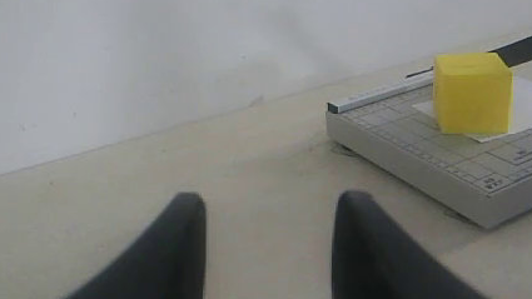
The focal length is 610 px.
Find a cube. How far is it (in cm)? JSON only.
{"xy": [471, 81], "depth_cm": 56.8}
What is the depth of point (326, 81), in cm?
82.6
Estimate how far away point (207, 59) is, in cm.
72.7
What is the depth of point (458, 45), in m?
0.925
